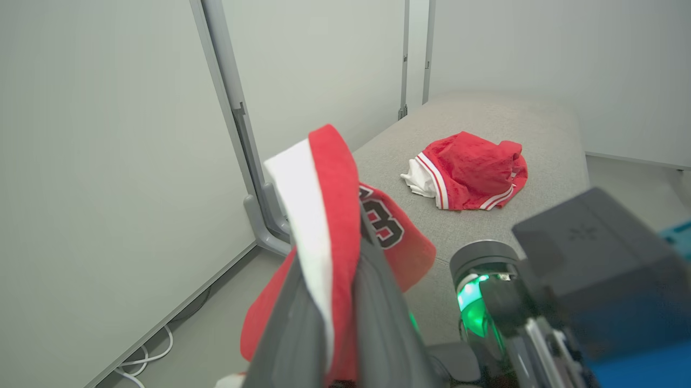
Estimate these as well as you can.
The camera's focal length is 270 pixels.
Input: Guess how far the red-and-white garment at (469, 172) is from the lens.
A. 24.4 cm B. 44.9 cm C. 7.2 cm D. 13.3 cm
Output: B. 44.9 cm
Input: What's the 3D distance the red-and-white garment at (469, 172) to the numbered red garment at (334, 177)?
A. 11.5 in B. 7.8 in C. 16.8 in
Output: C. 16.8 in
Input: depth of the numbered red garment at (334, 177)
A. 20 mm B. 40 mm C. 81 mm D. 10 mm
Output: C. 81 mm
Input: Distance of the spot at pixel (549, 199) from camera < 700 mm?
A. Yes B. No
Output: A. Yes
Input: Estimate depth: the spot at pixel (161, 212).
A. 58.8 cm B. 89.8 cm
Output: A. 58.8 cm
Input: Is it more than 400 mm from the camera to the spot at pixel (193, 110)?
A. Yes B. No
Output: A. Yes
